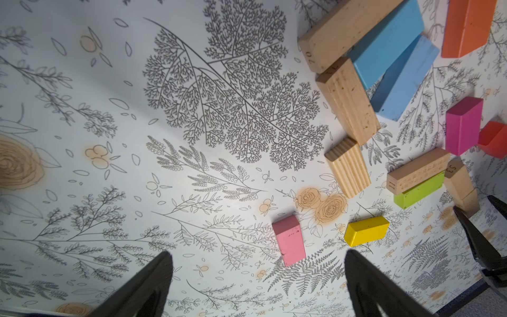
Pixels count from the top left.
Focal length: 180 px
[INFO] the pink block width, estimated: 1 inch
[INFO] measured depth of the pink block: 8 inches
